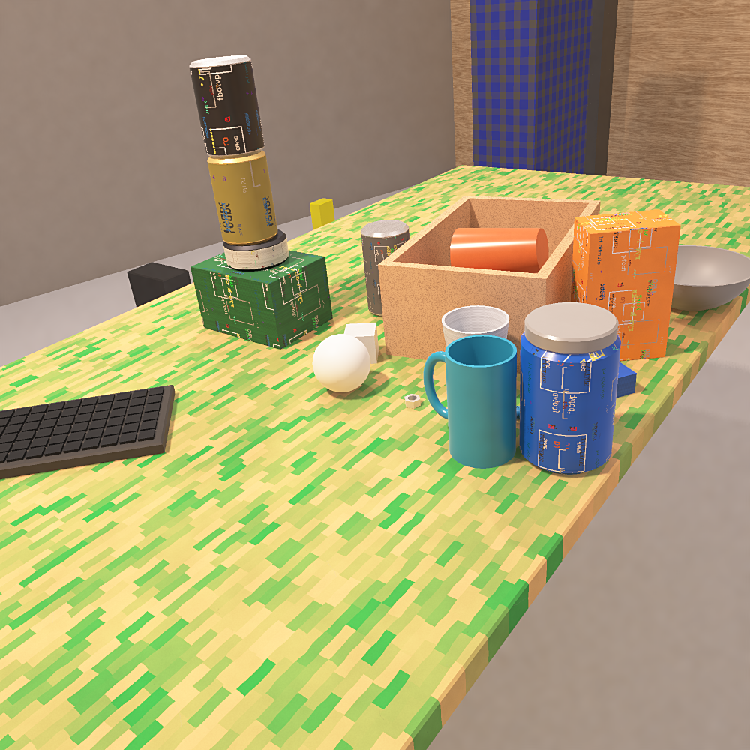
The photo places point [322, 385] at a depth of 0.848m.
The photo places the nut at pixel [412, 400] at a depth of 0.781m.
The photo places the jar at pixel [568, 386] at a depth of 0.607m.
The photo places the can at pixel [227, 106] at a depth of 0.848m.
